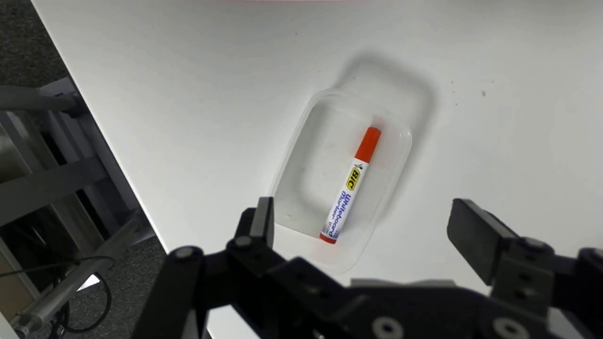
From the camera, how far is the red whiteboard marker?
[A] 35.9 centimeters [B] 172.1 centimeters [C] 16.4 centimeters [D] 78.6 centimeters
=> A
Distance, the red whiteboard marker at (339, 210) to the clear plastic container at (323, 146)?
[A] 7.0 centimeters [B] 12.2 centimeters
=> A
